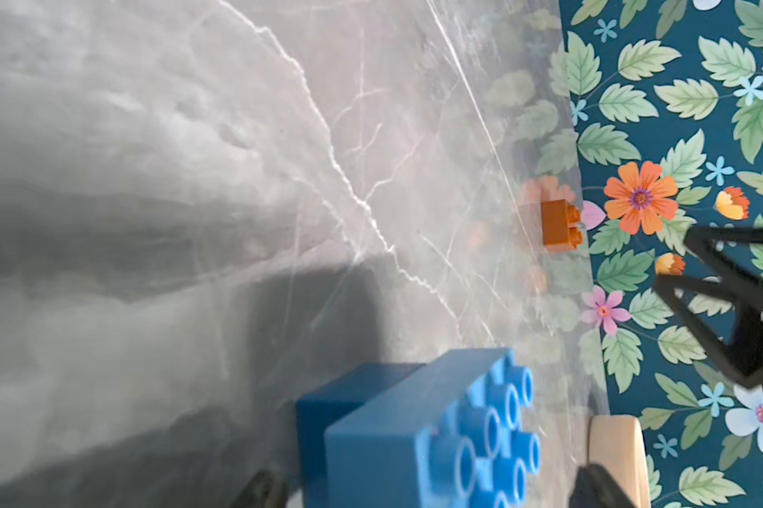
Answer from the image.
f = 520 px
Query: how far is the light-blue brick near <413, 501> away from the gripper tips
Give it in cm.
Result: The distance from the fingertips to the light-blue brick near <413, 501> is 1.5 cm.
